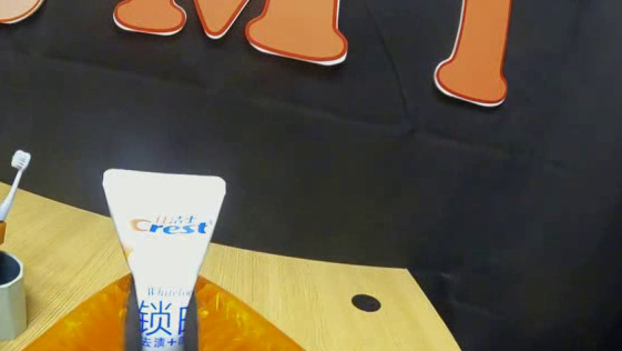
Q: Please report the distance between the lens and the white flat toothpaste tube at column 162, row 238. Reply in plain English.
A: The distance from the camera to the white flat toothpaste tube at column 162, row 238 is 13.4 cm.
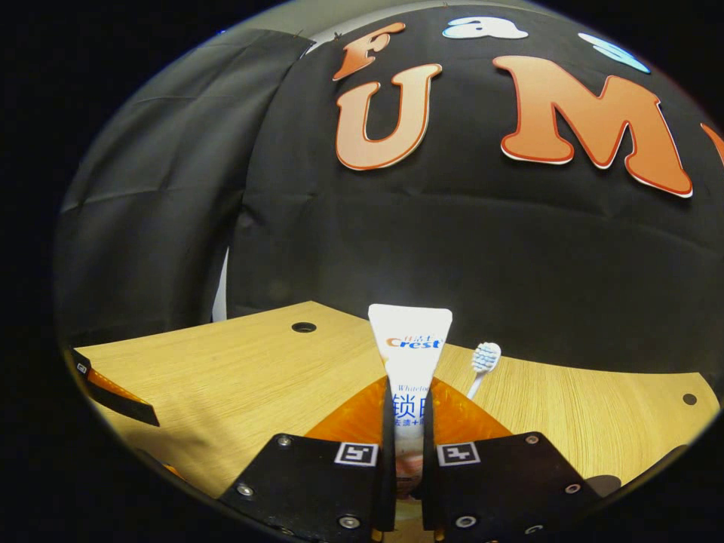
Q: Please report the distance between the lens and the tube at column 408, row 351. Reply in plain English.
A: The distance from the camera to the tube at column 408, row 351 is 13.6 cm.
